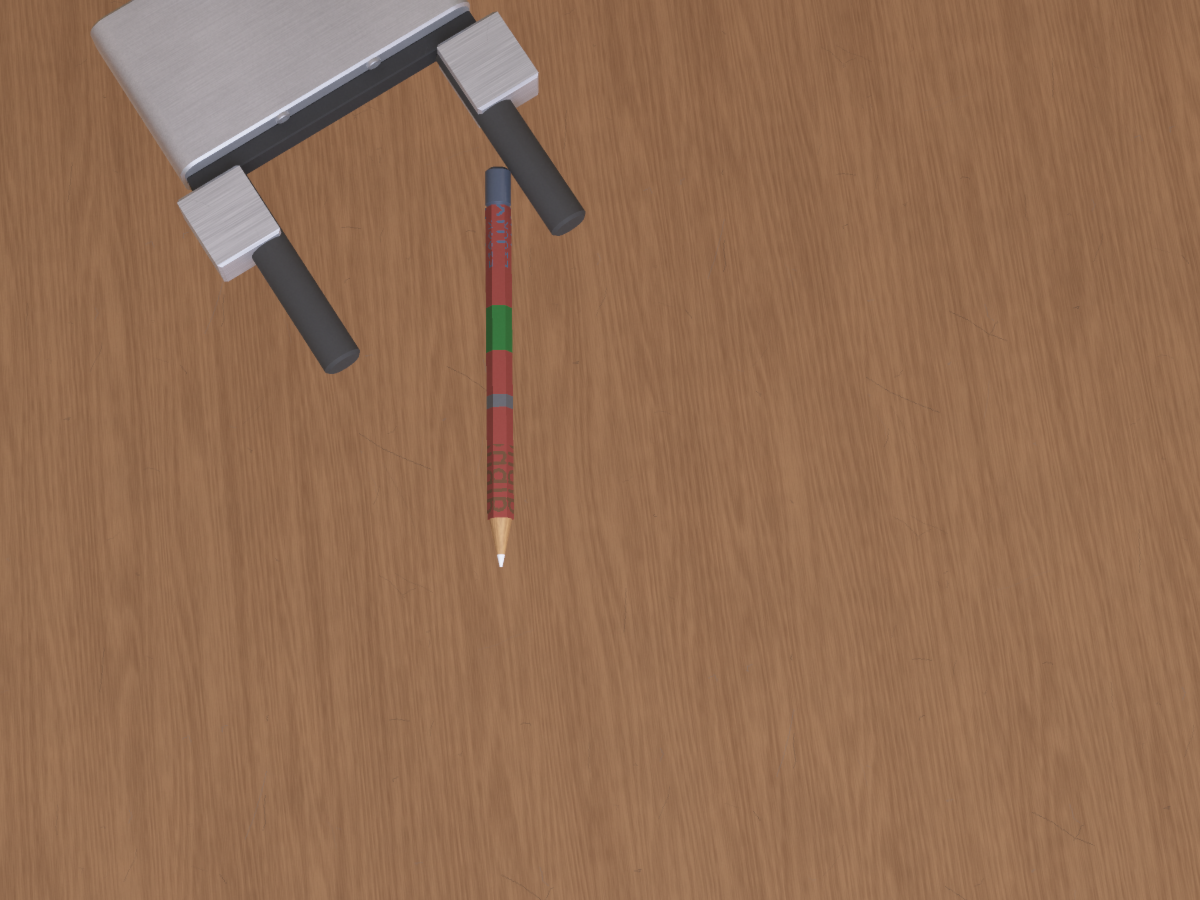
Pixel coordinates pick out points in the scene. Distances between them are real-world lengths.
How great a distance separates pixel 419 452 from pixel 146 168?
30.0cm

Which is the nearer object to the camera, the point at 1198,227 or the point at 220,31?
the point at 220,31

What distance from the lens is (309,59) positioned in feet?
2.654

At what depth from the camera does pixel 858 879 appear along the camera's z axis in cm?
173.8

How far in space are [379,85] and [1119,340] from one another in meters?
1.125

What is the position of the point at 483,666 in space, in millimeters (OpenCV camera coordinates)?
(-82, 151, 1777)

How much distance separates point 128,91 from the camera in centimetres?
81.0

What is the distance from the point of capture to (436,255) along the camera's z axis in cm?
186.2

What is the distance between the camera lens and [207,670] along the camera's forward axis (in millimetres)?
1775

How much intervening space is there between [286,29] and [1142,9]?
1.239 metres

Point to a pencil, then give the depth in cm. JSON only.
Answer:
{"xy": [499, 356], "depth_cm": 79.8}

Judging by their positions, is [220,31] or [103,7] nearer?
[220,31]

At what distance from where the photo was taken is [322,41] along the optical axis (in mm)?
810

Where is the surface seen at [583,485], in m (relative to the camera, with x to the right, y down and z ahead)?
(-0.012, 0.025, 1.814)

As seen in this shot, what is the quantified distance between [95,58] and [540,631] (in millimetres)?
552

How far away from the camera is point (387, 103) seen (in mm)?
1895

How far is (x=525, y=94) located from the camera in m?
0.822

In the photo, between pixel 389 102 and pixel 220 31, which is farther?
pixel 389 102
